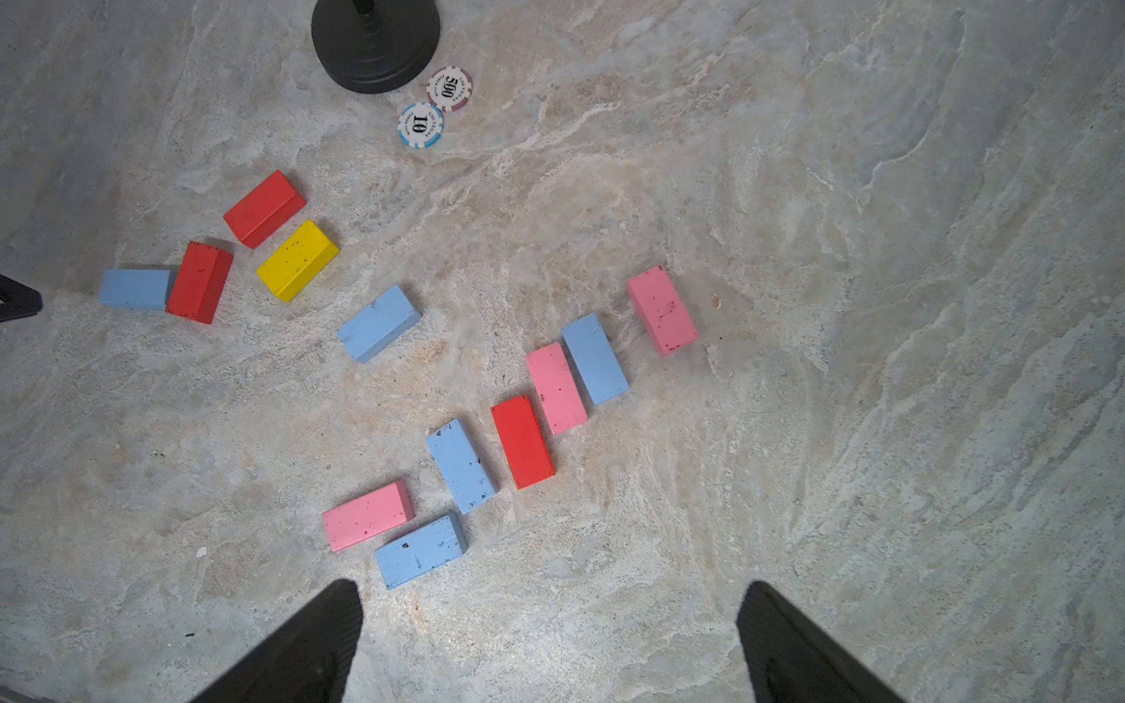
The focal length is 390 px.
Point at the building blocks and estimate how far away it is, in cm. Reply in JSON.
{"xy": [462, 464], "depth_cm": 29.2}
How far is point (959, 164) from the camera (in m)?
0.306
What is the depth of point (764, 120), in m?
0.324
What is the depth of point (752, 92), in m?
0.328
